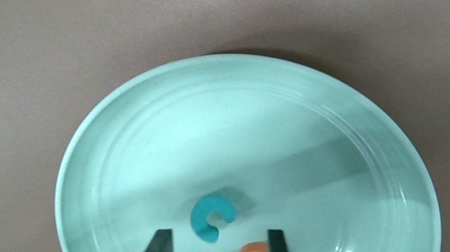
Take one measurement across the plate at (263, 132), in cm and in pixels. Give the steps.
True size ≈ 18.4 cm
Edges: (55, 210), (426, 170)
Size in pixels = sqrt((426 - 55)^2 + (210 - 170)^2) = 373 px
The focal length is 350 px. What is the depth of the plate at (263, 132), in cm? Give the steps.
Distance = focal length * true size / size in pixels = 350 * 18.4 / 373 = 17.3 cm
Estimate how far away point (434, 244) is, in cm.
16.5
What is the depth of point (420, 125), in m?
0.17
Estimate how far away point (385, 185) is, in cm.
17.1
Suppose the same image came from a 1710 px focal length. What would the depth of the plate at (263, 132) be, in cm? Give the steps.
Distance = focal length * true size / size in pixels = 1710 * 18.4 / 373 = 84.4 cm
